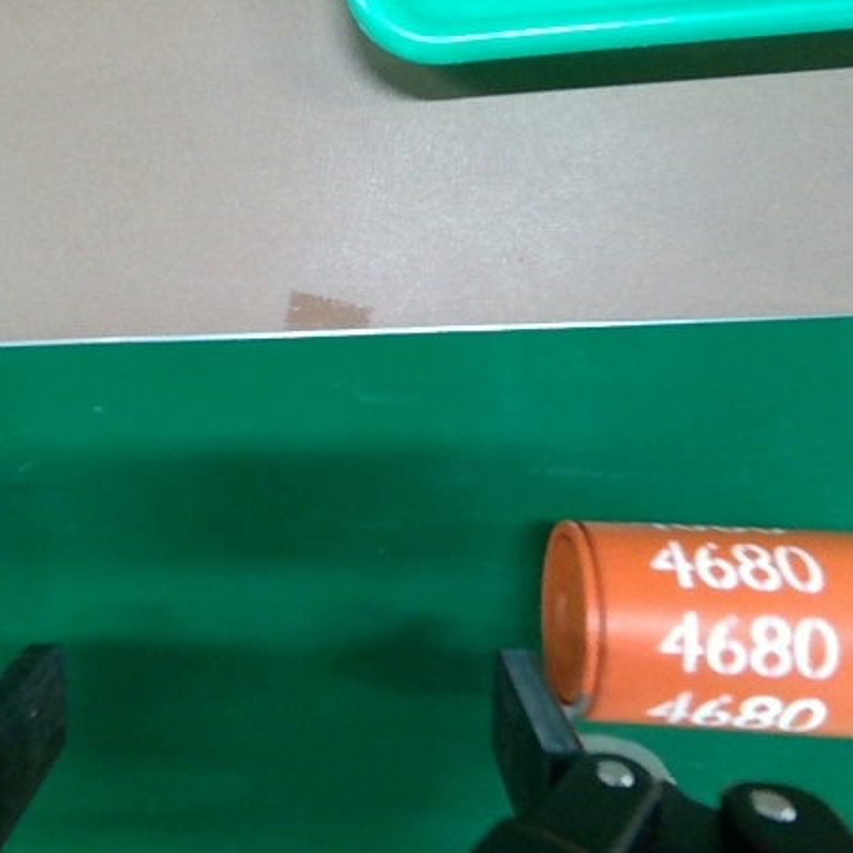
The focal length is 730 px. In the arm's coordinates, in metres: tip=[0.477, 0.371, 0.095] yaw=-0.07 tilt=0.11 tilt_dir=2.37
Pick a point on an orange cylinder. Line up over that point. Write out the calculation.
Orange cylinder: at (746, 630)
Where the gripper would land: (302, 622)
Error right in the picture ≈ 0.097 m
Error up in the picture ≈ 0.012 m
Picture right, in the arm's axes = (cos(yaw), sin(yaw)) = (cos(-0.07), sin(-0.07)) = (0.998, -0.070)
Picture up, in the arm's axes = (-sin(yaw), cos(yaw)) = (0.070, 0.998)
Move = error right × picture right + error up × picture up = 0.097 × (0.998, -0.070) + 0.012 × (0.070, 0.998) = (0.098, 0.005) m
New position = tip + move = (0.477, 0.371) + (0.098, 0.005) = (0.575, 0.376) m
Length of the move = √(0.098² + 0.005²) = 0.098 m
Lined up before the move (within 0.02 m)? 0.098 ≥ 0.02, so no
